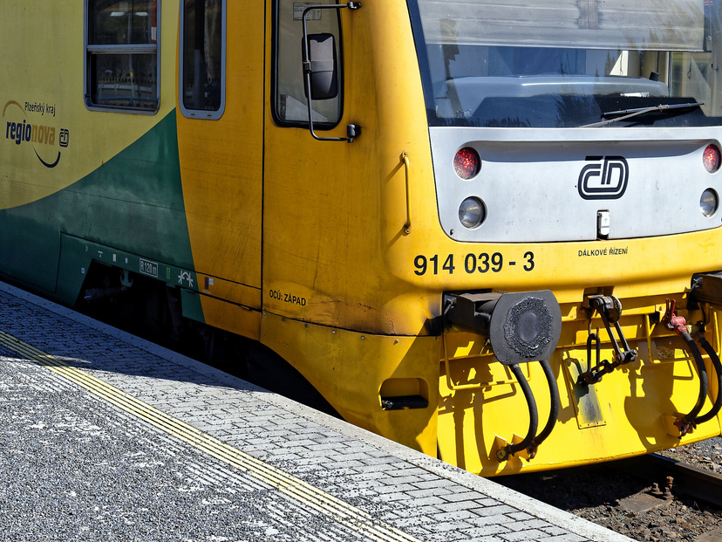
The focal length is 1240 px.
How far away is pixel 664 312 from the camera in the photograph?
7.03 metres

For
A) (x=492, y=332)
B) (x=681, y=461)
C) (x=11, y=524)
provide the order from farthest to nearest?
(x=681, y=461) → (x=492, y=332) → (x=11, y=524)

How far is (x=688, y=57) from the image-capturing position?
22.8 feet

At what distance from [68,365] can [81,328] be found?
41.9 inches

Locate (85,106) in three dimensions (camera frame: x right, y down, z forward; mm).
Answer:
(-1990, -1185, 8783)

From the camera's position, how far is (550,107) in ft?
21.0

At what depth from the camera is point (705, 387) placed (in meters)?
7.03

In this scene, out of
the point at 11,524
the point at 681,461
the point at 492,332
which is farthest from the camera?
the point at 681,461

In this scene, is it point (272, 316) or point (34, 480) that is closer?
point (34, 480)

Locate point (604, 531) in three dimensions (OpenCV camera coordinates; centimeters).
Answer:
(99, 106, 520)

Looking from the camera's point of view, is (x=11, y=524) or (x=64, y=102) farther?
(x=64, y=102)

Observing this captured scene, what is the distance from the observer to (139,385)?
7.18 metres

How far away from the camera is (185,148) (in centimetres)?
758

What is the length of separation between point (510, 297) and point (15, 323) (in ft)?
13.8

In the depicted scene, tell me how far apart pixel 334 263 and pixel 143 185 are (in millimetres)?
2149

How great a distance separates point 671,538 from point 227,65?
140 inches

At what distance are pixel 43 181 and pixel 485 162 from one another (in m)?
4.55

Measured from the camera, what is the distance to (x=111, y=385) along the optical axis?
716cm

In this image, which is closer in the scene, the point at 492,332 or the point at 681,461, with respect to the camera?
the point at 492,332

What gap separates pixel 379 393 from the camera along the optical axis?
634 cm

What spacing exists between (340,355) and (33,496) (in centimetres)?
184

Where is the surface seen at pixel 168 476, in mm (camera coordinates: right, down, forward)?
(-874, 934, 5617)

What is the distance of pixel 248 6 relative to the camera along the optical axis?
22.6ft
